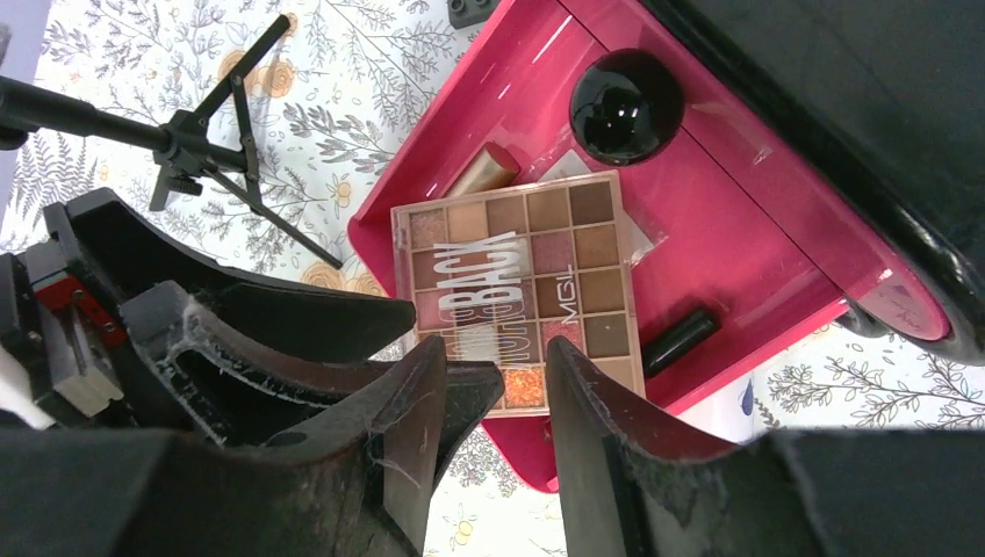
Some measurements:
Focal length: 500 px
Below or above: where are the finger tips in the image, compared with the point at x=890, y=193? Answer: Below
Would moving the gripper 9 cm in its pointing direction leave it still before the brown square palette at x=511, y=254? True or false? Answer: False
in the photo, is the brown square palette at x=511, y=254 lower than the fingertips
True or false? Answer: False
